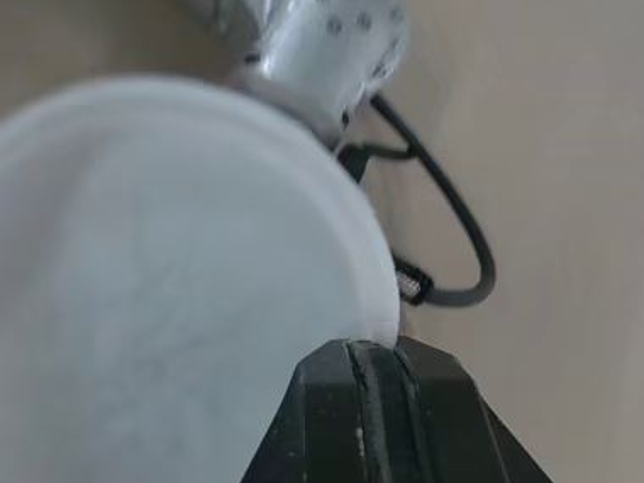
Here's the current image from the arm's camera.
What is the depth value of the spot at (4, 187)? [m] Roughly 0.108 m.
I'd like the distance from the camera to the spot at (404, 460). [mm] Around 63 mm.
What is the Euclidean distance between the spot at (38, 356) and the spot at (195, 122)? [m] Around 0.050 m, point to point.
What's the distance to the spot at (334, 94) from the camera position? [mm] Estimated at 235 mm.
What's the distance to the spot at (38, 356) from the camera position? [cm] The spot at (38, 356) sits about 11.5 cm away.
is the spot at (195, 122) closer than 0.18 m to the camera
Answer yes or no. yes
